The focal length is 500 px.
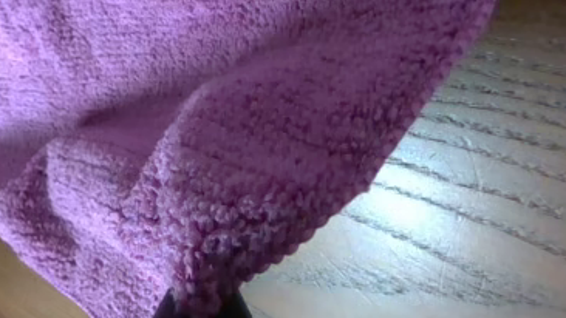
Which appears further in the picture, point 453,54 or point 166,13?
point 166,13

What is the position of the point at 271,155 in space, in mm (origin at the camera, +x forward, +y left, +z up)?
(100, 3, 1)

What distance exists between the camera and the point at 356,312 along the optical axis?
0.567 feet

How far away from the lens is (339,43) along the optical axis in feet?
0.38

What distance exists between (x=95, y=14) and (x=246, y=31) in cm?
5.8

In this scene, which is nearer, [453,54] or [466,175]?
[453,54]

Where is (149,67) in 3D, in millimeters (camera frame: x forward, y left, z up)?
(154, 42, 29)

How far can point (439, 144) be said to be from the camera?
0.437ft

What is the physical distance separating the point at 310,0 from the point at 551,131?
0.200ft

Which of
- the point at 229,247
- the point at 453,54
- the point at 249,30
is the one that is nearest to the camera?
the point at 229,247

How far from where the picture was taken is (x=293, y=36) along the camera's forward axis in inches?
4.96

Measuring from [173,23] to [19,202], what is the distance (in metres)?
0.09

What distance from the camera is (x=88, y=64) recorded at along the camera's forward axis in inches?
6.55

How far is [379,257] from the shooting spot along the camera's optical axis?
0.16 m

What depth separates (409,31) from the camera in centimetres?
11.1

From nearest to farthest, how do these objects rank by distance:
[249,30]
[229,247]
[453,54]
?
1. [229,247]
2. [453,54]
3. [249,30]

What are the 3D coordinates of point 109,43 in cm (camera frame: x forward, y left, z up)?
(15.8, 5.7, 3.8)

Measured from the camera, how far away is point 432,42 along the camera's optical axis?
0.358 feet

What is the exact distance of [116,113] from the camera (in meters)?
0.17

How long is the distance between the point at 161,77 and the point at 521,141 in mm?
98

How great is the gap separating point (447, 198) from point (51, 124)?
5.75 inches

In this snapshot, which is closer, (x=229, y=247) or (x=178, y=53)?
(x=229, y=247)

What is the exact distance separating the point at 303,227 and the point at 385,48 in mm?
45
